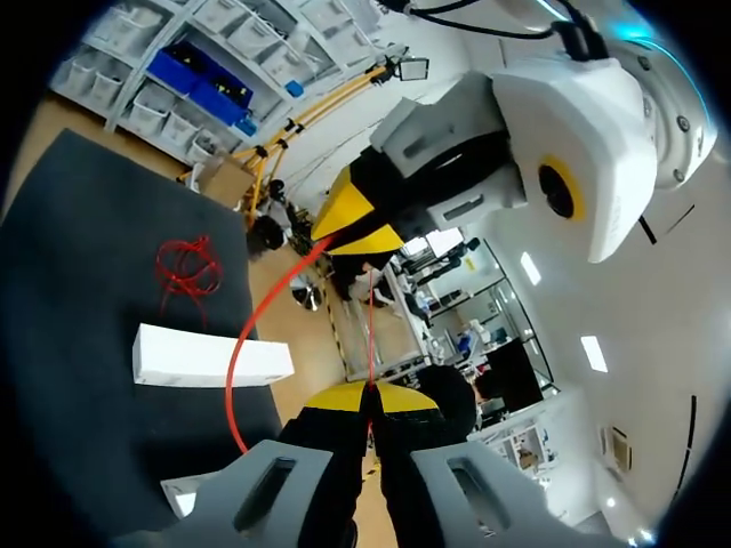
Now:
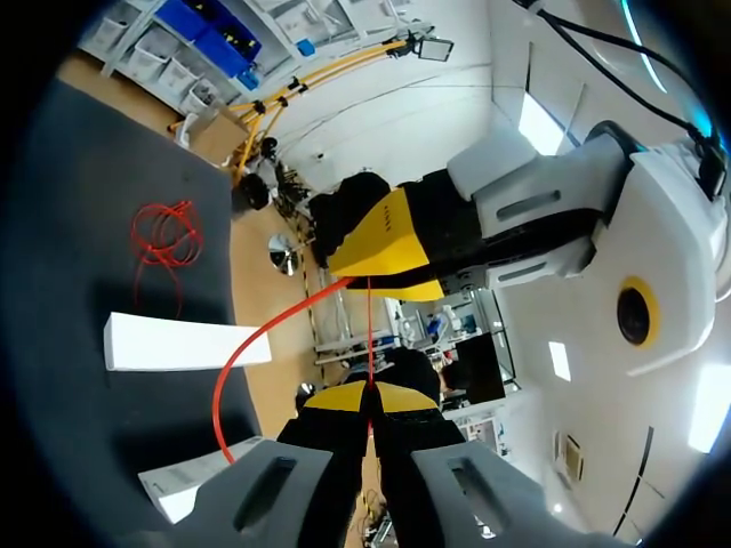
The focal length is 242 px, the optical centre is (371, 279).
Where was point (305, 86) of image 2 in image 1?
[301, 126]
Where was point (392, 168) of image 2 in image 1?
hidden
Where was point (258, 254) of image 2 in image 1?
[280, 292]
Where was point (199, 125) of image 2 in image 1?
[206, 173]
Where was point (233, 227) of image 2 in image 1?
[252, 266]
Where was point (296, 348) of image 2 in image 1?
[329, 379]
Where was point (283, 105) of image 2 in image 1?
[284, 147]
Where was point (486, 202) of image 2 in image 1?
[392, 149]
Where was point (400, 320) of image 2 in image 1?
[428, 339]
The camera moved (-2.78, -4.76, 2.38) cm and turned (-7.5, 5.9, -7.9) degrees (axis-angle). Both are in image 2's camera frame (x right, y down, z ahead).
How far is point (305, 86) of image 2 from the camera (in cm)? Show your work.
Same point in image 1: (301, 126)
Lens distortion: too large to triangulate
Depth ≈ 132.2 cm
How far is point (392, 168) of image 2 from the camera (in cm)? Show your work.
Same point in image 1: hidden, so can't triangulate
Depth ≈ 311.9 cm
